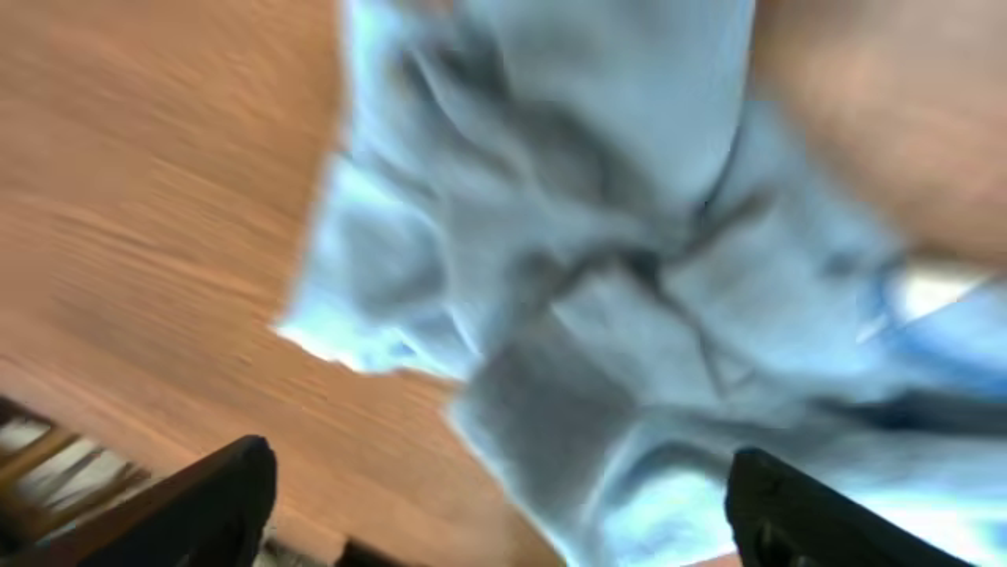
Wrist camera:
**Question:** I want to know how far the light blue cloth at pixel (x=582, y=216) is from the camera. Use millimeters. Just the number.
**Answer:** 149

